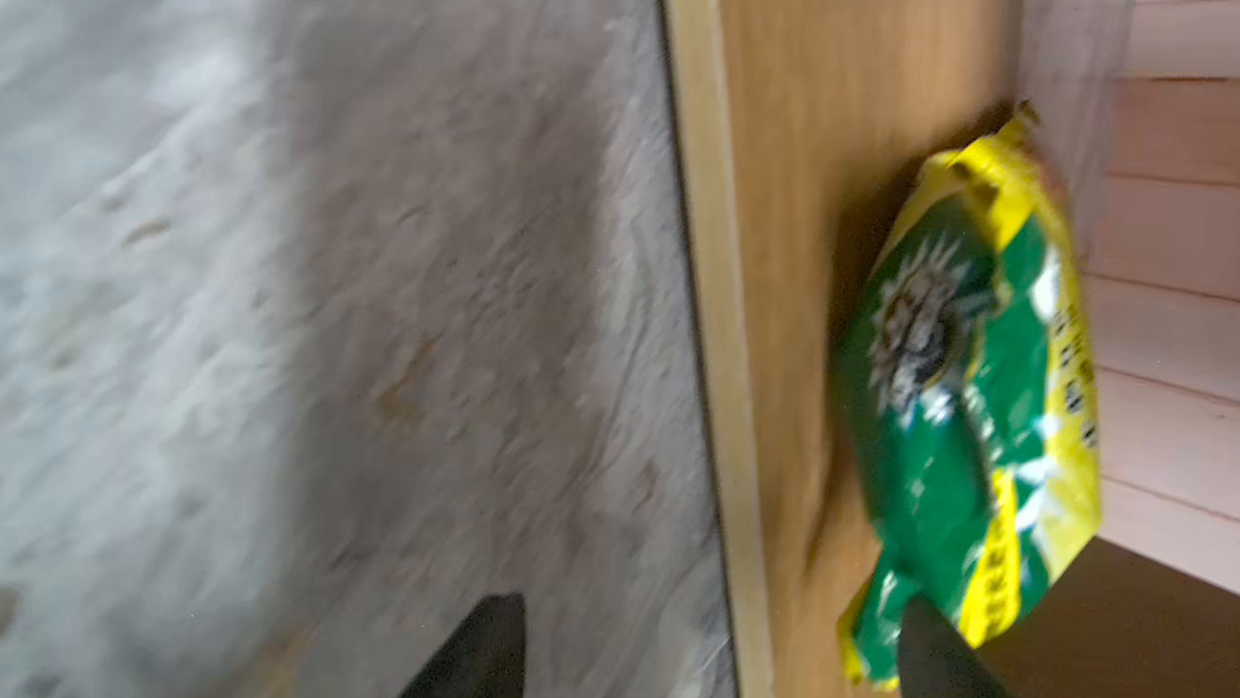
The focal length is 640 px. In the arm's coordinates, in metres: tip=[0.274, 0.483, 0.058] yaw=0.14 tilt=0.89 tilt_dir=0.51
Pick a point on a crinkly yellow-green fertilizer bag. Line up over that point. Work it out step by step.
Crinkly yellow-green fertilizer bag: pixel (967, 378)
Where the gripper would land: (558, 523)
Gap right in the image ≈ 0.057 m
Gap up in the image ≈ 0.025 m
Image right, in the arm's axes = (cos(yaw), sin(yaw)) = (cos(0.14), sin(0.14)) = (0.990, 0.140)
Image up, in the arm's axes = (-sin(yaw), cos(yaw)) = (-0.140, 0.990)
Move = gap right × image right + gap up × image up = 0.057 × (0.990, 0.140) + 0.025 × (-0.140, 0.990) = (0.053, 0.033) m
Goal = tip + move = (0.274, 0.483) + (0.053, 0.033) = (0.327, 0.516) m
Length of the move = √(0.053² + 0.033²) = 0.062 m
Lined up to begin with (within 0.02 m)? 0.062 ≥ 0.02, so no
